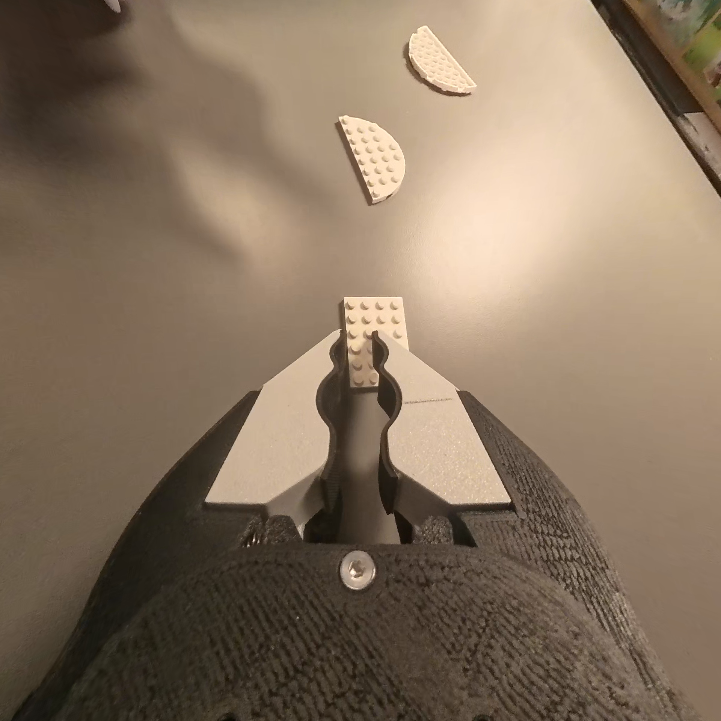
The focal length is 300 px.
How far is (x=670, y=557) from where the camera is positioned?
15.4 centimetres

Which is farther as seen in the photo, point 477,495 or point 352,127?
point 352,127

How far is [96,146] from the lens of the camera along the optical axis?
0.531 ft

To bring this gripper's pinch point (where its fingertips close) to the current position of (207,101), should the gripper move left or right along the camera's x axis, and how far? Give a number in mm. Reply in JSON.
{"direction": "left", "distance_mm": 91}

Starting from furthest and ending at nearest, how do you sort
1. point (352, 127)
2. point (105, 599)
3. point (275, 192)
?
1. point (352, 127)
2. point (275, 192)
3. point (105, 599)

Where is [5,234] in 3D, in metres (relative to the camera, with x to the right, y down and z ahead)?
(-0.167, -0.059, 0.142)

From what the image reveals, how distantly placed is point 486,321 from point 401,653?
0.529ft

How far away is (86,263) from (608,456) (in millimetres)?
284

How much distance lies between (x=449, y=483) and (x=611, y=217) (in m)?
0.250

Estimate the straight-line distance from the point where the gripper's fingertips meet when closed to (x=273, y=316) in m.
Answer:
0.045

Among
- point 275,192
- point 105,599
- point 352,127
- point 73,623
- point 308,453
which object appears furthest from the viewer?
point 352,127

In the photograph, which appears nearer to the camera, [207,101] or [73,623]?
[73,623]

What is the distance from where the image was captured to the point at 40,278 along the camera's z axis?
0.139m

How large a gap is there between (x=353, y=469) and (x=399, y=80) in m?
0.262

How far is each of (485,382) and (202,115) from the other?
0.739 feet

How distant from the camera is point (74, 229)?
14.8 centimetres

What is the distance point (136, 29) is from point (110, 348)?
0.208 metres

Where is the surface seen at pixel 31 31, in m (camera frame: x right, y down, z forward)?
(-0.189, -0.189, 0.174)

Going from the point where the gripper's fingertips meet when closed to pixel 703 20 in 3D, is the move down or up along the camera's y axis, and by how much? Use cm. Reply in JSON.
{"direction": "up", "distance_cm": 27.0}

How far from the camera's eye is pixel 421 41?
0.739 feet

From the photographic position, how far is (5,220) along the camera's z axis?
0.144 metres

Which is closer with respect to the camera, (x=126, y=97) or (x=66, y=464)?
(x=66, y=464)

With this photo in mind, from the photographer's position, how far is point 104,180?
15.7 centimetres

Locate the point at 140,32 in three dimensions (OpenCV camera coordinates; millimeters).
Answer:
(-136, -203, 187)

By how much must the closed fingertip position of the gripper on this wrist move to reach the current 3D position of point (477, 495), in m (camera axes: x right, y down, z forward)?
(0.026, 0.043, -0.088)

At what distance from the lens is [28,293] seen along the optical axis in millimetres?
137

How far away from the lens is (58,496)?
119 millimetres
